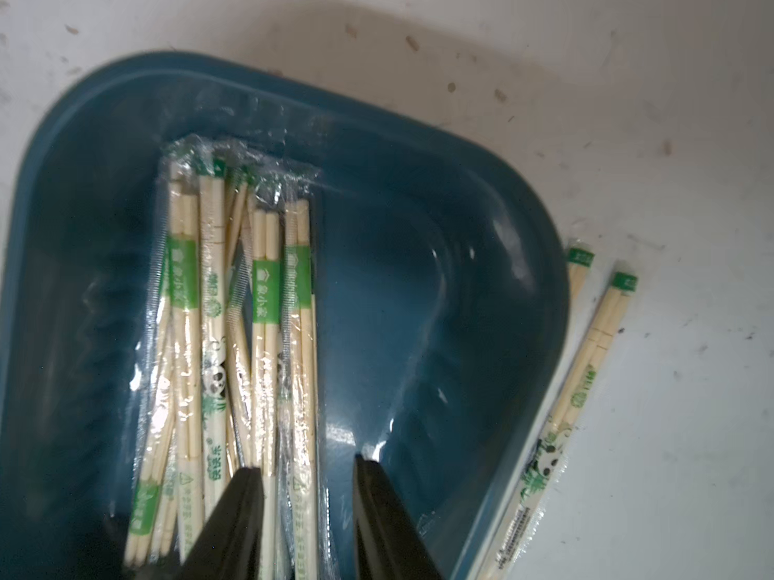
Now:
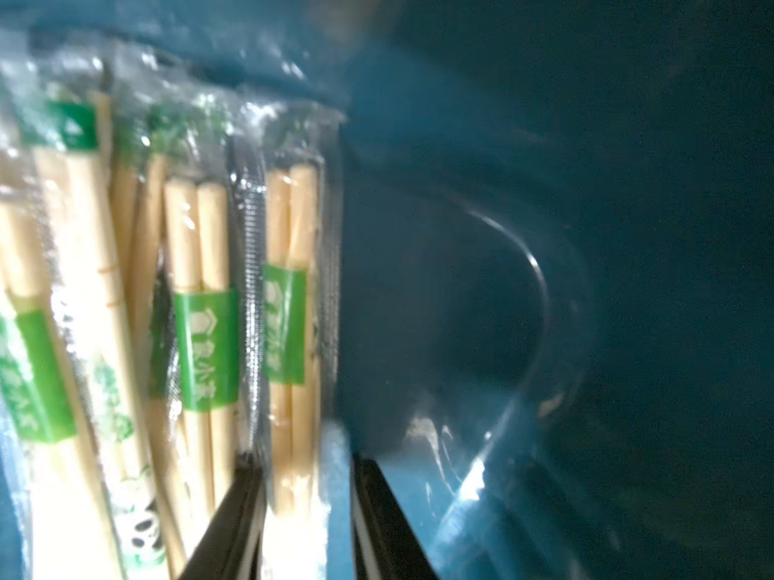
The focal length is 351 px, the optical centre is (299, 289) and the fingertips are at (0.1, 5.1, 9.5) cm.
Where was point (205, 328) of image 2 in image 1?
[264, 278]
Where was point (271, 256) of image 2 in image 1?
[292, 241]
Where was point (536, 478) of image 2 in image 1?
[439, 356]
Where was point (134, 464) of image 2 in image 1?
[218, 333]
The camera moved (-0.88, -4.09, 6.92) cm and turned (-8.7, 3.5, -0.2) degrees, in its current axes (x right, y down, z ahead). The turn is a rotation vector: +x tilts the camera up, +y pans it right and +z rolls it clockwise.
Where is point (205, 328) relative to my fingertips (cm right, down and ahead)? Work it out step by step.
Match in image 1: (264, 278)
Lens distortion: small
With the camera's turn undone = (264, 278) rotated by (8.7, -3.5, 0.2) degrees = (242, 223)
Parallax in y = 223 - 328 = -105 px
Pixels from centre = 223 - 289 = -66 px
Depth = (focal length * move down - pixels from centre * move ahead) / parallax = (351 * (-4.09) - (-66) * 6.92) / (-105) = (-1435.59 - (-456.72)) / (-105) = -978.87 / (-105) = 9.3 cm
Right of the camera = (x - centre x) * depth / focal length = (205 - 299) * 9.3 / 351 = -2.5 cm
Down from the camera = (y - centre y) * depth / focal length = (328 - 289) * 9.3 / 351 = 1.0 cm
Offset = (right, down, depth) - fingertips = (-2.5, 1.0, 9.3) - (0.1, 5.1, 9.5) = (-2.6, -4.1, -0.2) cm
Between the fingers? no
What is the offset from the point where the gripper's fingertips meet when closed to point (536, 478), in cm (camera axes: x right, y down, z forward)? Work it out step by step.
Match in image 1: (439, 356)
Lens distortion: small
With the camera's turn undone = (439, 356) rotated by (8.7, -3.5, 0.2) degrees = (412, 301)
Parallax in y = 301 - 478 = -177 px
Pixels from centre = 301 - 289 = 12 px
Depth = (focal length * move down - pixels from centre * move ahead) / parallax = (351 * (-4.09) - 12 * 6.92) / (-177) = (-1435.59 - 83.04) / (-177) = -1518.63 / (-177) = 8.6 cm
Right of the camera ≈ 5.8 cm
Down from the camera ≈ 4.3 cm
Offset = (right, down, depth) - fingertips = (5.8, 4.3, 8.6) - (0.1, 5.1, 9.5) = (5.7, -0.8, -0.9) cm
Between the fingers? no
